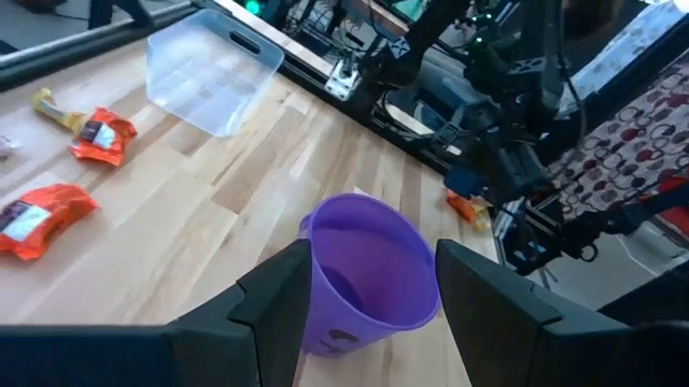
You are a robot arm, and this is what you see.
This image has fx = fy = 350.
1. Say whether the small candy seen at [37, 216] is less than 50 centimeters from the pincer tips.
Yes.
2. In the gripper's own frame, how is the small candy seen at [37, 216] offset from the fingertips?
26.5 centimeters to the left / 5.7 centimeters down / 16.3 centimeters forward.
